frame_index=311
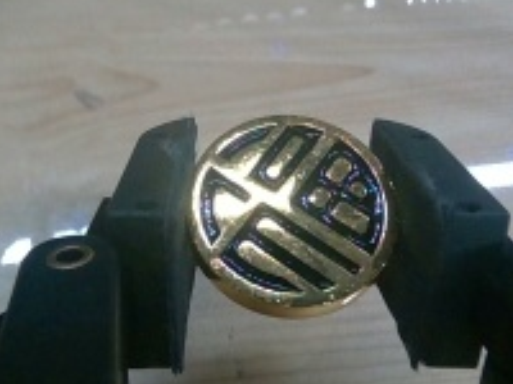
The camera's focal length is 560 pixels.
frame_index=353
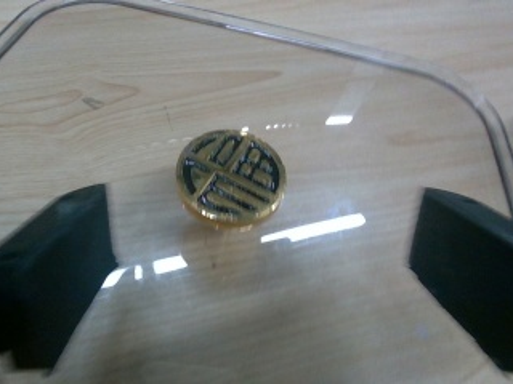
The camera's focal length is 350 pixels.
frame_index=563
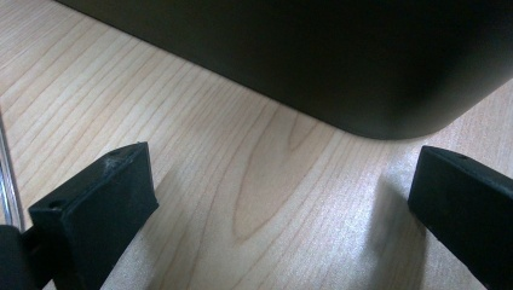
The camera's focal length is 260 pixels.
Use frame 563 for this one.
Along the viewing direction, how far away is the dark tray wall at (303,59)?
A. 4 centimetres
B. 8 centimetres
B
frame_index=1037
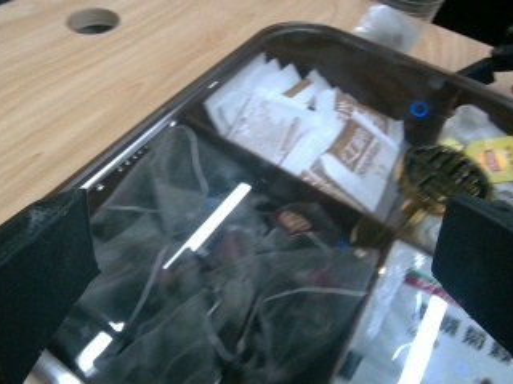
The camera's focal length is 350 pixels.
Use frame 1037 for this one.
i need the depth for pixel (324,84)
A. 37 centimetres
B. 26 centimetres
B
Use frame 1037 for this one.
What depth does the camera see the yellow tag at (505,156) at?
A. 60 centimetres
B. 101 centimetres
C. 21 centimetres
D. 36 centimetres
C
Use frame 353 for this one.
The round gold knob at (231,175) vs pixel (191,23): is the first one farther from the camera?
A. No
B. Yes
A
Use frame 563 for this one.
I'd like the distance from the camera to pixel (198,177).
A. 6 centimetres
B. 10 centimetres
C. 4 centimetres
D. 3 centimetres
B
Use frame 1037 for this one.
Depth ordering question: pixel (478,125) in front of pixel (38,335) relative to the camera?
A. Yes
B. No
B
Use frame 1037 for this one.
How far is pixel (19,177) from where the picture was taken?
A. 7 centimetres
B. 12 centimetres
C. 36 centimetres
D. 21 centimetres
D
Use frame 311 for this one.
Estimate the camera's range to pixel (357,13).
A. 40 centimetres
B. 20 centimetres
B
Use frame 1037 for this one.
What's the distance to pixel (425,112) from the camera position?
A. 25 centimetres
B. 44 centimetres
A
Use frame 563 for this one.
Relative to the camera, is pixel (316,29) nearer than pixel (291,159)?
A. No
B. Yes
B
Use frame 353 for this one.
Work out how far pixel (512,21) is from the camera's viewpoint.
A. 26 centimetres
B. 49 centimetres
A
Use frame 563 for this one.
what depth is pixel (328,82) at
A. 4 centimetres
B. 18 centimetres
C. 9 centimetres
C
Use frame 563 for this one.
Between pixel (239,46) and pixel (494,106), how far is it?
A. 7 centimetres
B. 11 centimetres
B
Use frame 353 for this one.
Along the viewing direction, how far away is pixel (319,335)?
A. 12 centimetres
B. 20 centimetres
A
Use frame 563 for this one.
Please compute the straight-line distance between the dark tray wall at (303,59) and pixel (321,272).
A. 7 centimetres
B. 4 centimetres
A
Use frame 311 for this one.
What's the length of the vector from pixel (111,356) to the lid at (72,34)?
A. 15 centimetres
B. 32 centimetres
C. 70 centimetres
A
